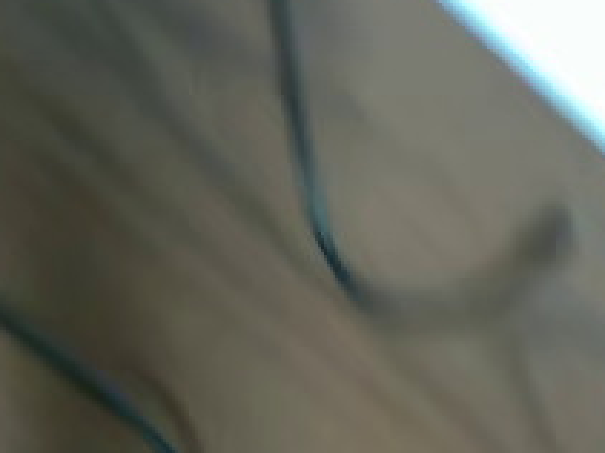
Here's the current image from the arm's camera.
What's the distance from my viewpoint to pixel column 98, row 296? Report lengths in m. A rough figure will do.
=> It's about 0.30 meters away.
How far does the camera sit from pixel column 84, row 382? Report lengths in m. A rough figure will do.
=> 0.30 meters.
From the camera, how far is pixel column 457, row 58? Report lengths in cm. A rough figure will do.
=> Estimated at 39 centimeters.
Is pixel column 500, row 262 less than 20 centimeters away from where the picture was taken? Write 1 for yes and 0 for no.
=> 0
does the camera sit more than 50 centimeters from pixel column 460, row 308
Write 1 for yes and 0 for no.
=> 0
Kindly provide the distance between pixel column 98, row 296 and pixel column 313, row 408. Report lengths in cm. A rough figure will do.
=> About 9 centimeters, straight-line.
